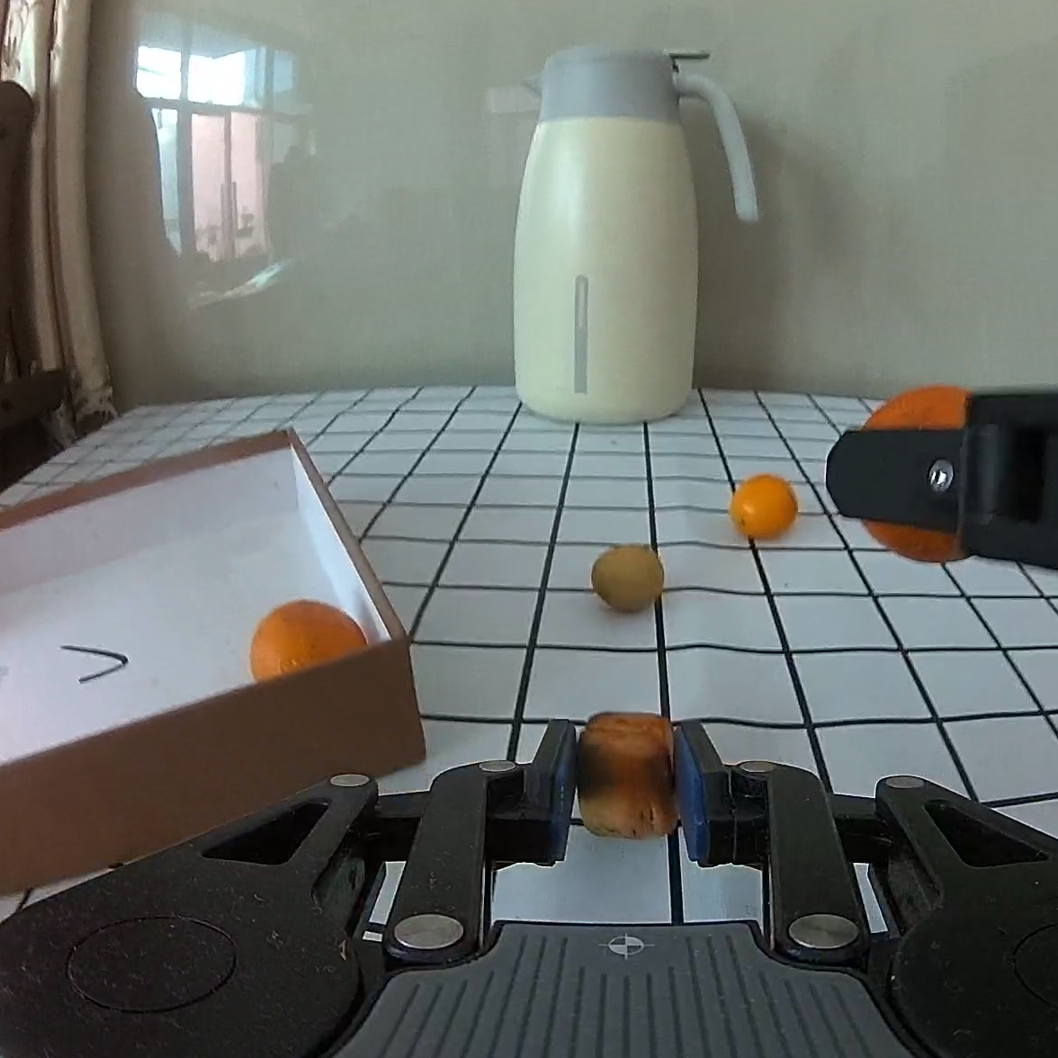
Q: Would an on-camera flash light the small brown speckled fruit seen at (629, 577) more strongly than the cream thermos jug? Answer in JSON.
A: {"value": "yes"}
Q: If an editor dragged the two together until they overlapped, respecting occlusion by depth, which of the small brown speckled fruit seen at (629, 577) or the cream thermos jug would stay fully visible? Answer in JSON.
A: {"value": "the small brown speckled fruit"}
